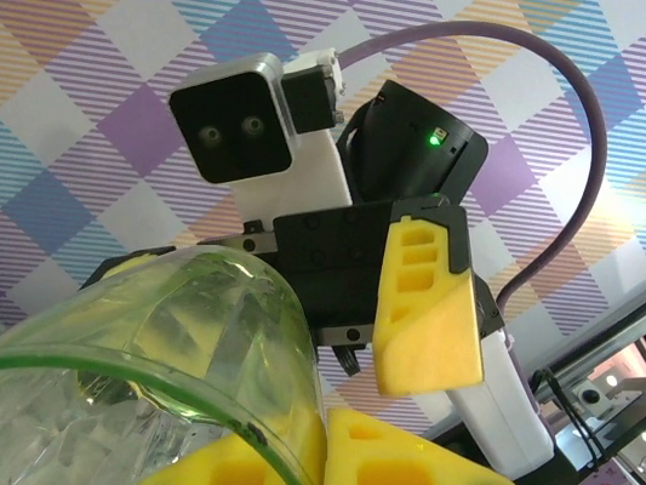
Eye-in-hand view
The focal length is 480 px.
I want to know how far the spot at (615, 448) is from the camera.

Approximately 60.7 centimeters.

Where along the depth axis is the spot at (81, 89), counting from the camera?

Approximately 59.9 centimeters.

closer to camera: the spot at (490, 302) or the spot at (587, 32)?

The spot at (490, 302).

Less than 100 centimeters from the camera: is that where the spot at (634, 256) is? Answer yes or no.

Yes.

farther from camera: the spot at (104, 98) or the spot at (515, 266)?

The spot at (515, 266).

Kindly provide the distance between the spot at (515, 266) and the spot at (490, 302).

Approximately 48.7 centimeters.

